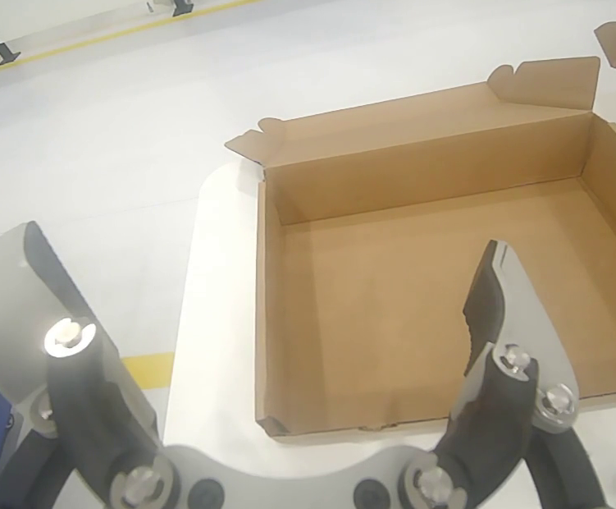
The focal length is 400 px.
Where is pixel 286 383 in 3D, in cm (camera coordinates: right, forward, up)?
(-1.7, 31.2, -10.0)

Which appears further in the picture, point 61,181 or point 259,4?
point 259,4

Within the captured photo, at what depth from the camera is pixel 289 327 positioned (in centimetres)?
34.9

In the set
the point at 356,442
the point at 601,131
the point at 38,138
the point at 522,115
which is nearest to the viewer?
the point at 356,442

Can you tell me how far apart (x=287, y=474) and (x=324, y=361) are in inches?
3.36

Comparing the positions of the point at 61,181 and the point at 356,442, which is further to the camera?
the point at 61,181

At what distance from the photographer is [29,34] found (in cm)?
284.8

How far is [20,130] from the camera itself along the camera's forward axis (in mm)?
2183

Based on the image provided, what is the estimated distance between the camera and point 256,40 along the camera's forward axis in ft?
7.31

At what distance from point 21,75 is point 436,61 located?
287.5cm

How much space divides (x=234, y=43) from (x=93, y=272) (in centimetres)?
161.7

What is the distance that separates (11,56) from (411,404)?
398.9 centimetres

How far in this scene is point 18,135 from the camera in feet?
7.04

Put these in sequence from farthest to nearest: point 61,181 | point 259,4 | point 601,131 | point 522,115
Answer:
point 259,4, point 61,181, point 522,115, point 601,131

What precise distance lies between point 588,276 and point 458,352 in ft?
0.43

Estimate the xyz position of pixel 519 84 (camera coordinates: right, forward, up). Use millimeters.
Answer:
(271, 488, 215)

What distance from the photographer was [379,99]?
170.4cm

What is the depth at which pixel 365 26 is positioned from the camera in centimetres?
208.3

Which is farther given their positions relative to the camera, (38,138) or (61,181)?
(38,138)

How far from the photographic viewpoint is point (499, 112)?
0.43m

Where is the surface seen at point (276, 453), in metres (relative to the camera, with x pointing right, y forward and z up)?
(-0.023, 0.294, -0.145)

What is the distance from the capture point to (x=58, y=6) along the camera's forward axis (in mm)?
2655

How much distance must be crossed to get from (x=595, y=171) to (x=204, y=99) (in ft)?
6.41
